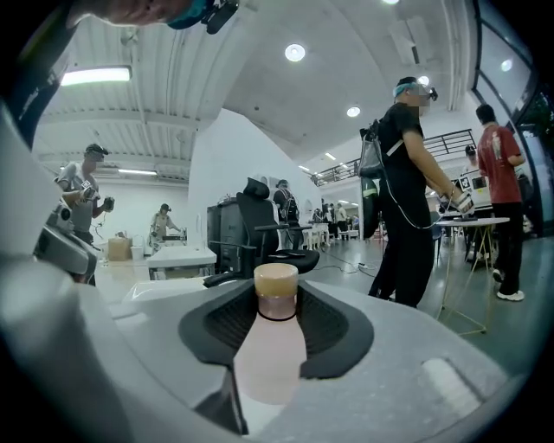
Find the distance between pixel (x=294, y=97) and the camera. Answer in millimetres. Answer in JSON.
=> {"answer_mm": 3840}
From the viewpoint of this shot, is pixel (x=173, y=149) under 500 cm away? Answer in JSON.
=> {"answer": true}
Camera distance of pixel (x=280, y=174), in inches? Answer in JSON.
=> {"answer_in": 130}
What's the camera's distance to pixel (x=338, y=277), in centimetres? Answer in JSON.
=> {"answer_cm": 151}
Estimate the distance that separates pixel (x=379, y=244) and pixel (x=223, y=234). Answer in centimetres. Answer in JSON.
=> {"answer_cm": 431}
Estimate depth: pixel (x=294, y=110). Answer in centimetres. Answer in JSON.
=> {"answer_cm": 445}
